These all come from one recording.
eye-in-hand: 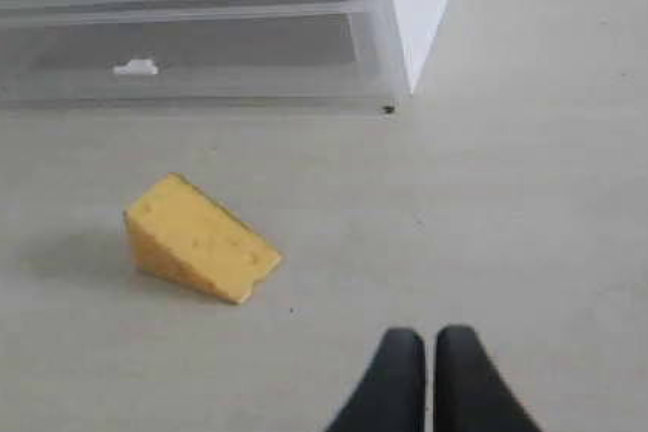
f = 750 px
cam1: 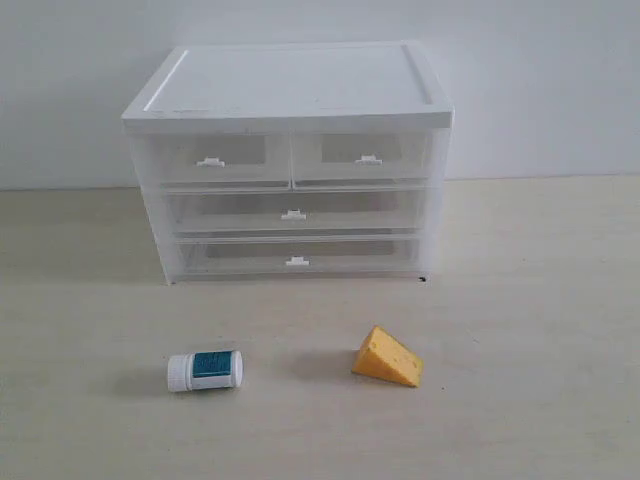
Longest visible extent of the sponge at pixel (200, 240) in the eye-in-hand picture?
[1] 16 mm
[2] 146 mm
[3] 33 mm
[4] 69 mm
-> 4
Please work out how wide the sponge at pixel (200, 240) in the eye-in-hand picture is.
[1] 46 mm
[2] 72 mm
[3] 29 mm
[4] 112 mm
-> 1
